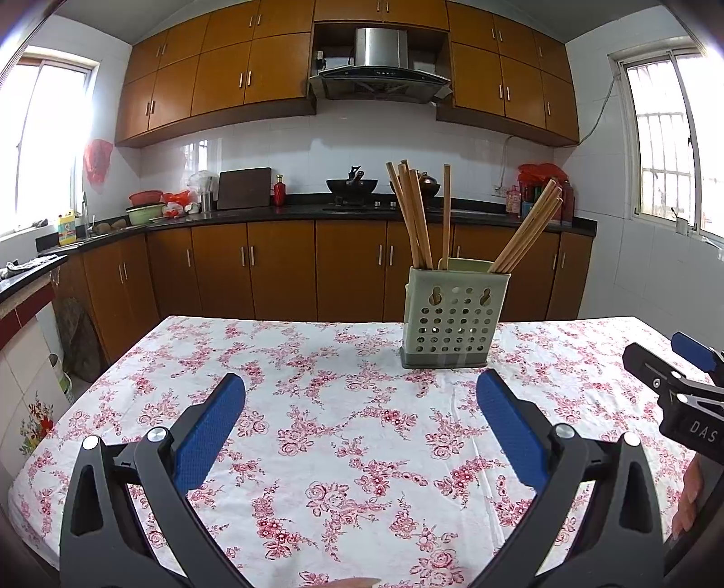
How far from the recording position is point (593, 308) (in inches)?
58.70

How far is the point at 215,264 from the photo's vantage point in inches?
56.65

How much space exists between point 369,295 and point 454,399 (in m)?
1.25

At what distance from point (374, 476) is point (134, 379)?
335mm

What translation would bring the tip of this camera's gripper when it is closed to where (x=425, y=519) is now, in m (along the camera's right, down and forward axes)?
(0.051, 0.141, 0.030)

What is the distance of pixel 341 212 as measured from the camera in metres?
1.40

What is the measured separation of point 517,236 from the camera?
27.8 centimetres

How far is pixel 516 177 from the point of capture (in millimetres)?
1843

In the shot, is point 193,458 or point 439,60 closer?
point 193,458

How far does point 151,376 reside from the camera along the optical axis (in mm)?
294

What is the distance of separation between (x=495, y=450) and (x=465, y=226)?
138.8cm

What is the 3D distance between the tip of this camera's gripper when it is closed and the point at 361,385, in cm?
21.7

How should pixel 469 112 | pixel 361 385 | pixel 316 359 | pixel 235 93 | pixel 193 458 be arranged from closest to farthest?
pixel 193 458
pixel 361 385
pixel 316 359
pixel 235 93
pixel 469 112

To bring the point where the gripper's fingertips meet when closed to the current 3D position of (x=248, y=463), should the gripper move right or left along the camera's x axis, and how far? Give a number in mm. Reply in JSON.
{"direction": "left", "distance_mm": 103}

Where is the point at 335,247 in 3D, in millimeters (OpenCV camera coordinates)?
(-132, -245, 1445)

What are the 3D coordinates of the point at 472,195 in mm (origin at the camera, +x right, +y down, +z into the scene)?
(840, -746, 1896)

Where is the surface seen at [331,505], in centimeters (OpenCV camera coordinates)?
(-2.3, 16.9, 17.5)

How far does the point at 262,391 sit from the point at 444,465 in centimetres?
22.1

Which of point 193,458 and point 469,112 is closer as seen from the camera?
point 193,458

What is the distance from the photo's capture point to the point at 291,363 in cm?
36.7

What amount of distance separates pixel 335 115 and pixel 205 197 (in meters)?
1.11

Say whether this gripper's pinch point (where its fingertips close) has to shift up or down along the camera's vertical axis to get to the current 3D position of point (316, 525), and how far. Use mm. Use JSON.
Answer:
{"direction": "down", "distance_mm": 141}

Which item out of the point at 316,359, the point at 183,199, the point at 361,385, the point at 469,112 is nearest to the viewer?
the point at 361,385

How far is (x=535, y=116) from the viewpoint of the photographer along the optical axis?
4.460 ft

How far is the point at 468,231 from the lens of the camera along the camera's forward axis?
1.44 metres

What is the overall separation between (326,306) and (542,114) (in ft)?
6.56

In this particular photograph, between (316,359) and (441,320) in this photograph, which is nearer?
(441,320)
